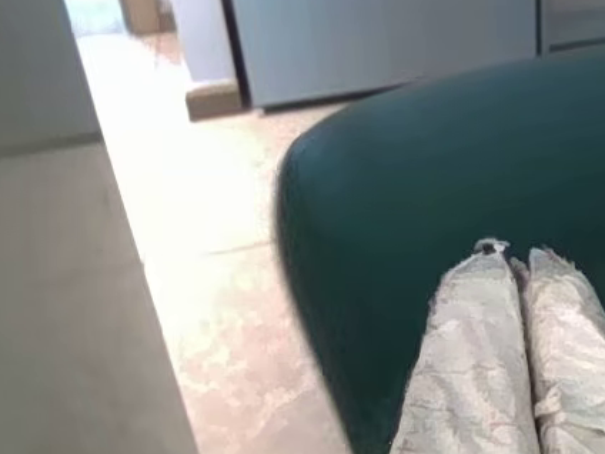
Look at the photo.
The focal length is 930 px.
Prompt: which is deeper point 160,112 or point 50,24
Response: Point 160,112

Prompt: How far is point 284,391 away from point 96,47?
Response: 1.5 m

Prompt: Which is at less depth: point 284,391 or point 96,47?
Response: Point 284,391

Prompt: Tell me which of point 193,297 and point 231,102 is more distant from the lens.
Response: Point 231,102

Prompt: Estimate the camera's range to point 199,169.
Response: 1.8 m

